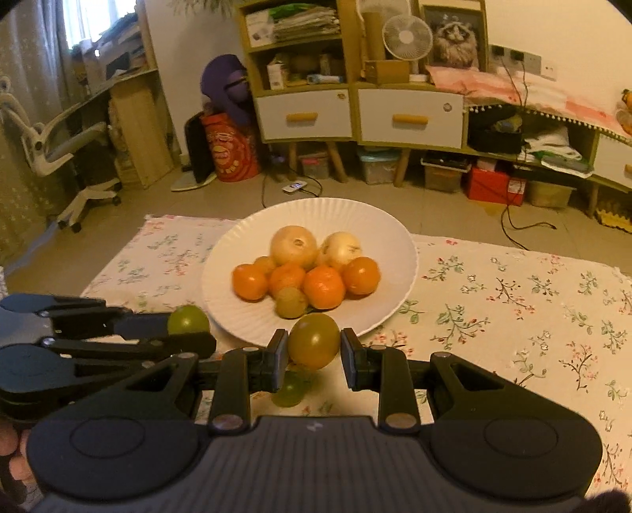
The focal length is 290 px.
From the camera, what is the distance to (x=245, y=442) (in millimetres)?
49

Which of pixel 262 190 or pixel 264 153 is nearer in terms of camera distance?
pixel 262 190

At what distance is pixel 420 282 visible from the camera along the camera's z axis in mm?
283

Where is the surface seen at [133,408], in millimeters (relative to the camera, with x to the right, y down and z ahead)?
(-42, 33, 53)

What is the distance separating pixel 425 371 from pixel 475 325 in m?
0.181

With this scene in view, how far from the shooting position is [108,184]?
1532 millimetres

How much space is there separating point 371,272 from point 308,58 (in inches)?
42.43

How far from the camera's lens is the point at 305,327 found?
14.1 cm

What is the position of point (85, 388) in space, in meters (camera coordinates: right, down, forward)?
(-0.088, 0.047, 0.081)

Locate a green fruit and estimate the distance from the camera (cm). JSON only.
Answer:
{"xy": [290, 388], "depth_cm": 20.5}

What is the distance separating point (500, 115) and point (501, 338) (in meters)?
0.863

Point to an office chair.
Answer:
[67, 143]

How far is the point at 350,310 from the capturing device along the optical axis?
24.8cm

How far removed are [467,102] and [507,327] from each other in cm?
84.4

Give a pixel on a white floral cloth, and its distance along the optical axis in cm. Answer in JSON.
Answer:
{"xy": [514, 308], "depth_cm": 23.7}

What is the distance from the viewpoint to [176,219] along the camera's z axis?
46.2cm

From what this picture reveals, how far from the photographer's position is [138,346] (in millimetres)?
125

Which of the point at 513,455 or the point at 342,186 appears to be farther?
the point at 342,186

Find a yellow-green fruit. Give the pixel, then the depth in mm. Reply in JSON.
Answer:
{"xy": [315, 342], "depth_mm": 136}

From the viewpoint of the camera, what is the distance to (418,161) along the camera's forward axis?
105.8cm

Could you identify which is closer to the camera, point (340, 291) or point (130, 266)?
point (340, 291)
